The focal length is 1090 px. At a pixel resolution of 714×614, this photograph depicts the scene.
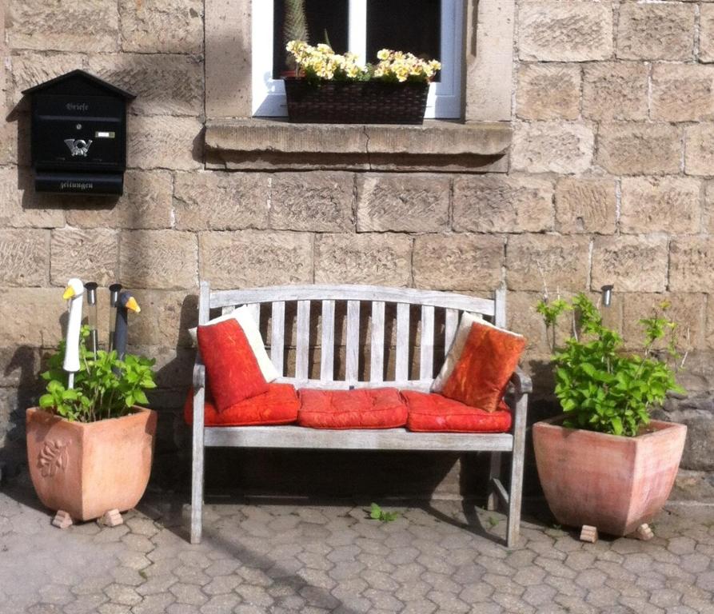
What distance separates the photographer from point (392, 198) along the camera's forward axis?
18.1 feet

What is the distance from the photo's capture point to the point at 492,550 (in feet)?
16.1

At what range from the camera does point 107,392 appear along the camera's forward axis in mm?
5098

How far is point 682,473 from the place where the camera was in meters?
5.66

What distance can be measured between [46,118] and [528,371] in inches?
108

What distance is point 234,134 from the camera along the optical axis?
17.7ft

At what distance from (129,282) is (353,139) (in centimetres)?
135

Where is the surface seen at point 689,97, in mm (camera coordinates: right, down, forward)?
(1690, -1063, 5520)

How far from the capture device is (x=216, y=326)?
4.97 metres

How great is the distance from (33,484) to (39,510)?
176 mm

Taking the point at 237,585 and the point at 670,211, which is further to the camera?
the point at 670,211

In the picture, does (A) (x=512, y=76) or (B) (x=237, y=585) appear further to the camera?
(A) (x=512, y=76)

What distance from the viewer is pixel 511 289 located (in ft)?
18.3

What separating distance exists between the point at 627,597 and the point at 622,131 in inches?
93.1

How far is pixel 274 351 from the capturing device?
5375 mm

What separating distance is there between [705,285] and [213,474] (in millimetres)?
2722

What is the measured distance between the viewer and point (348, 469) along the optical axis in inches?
221

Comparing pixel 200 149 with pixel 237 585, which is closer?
pixel 237 585

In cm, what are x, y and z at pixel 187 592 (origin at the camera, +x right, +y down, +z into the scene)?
(-68, 115, 437)

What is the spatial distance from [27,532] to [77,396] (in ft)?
2.16

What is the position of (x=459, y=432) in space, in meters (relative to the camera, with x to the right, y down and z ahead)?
(0.46, 0.56, 4.86)
